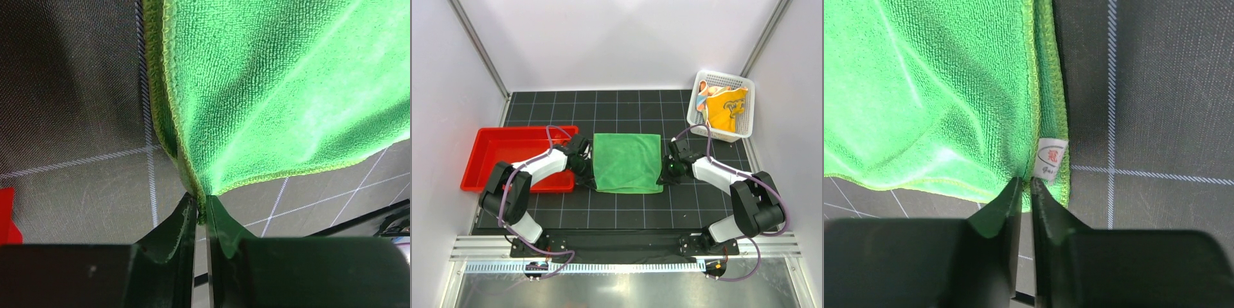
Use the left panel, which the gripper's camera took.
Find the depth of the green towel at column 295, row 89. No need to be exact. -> about 138 mm
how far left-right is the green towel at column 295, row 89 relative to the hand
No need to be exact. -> 49 mm to the right
